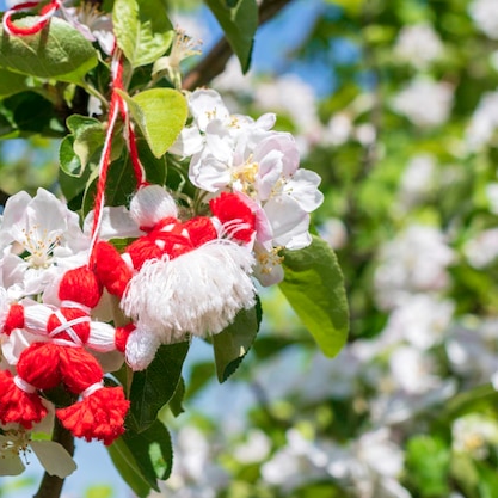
how long the white yarn tassel at pixel (191, 291) in real life
Answer: 4.1 centimetres
Please estimate how far the cluster of white flowers at pixel (252, 173) lies from the hanging string at pixel (108, 147).
Answer: 5.0 centimetres
